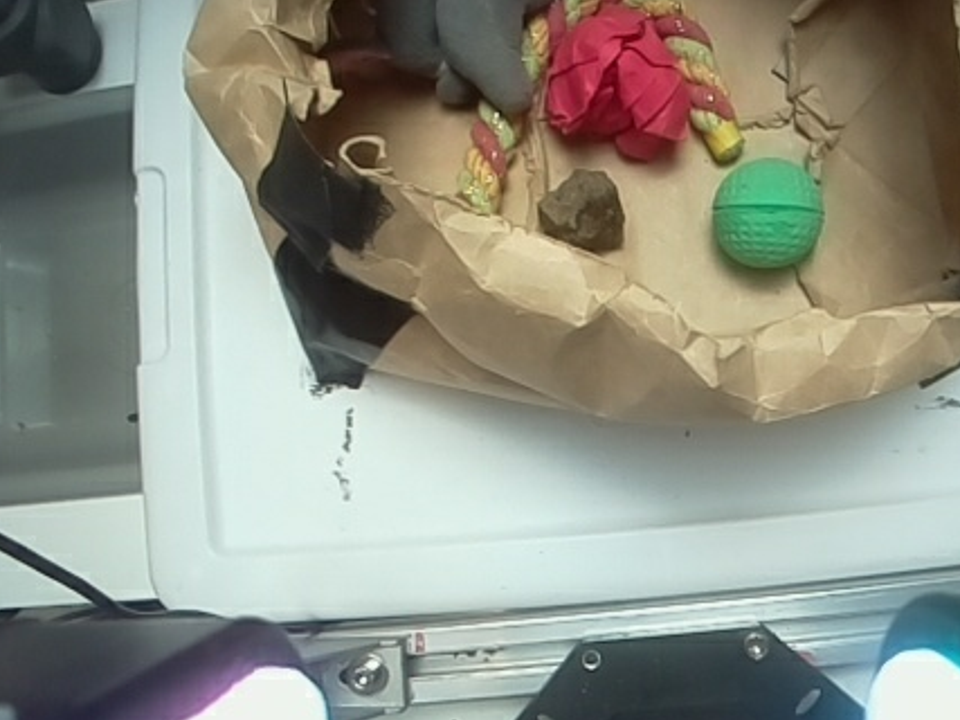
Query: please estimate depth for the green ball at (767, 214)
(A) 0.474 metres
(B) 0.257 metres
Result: B
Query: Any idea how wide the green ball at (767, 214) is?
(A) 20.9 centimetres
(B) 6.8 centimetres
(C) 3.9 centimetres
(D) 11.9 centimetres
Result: C
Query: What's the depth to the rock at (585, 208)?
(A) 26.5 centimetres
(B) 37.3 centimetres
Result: A
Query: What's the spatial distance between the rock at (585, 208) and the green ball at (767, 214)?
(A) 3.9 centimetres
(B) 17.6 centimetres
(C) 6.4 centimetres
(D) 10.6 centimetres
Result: C
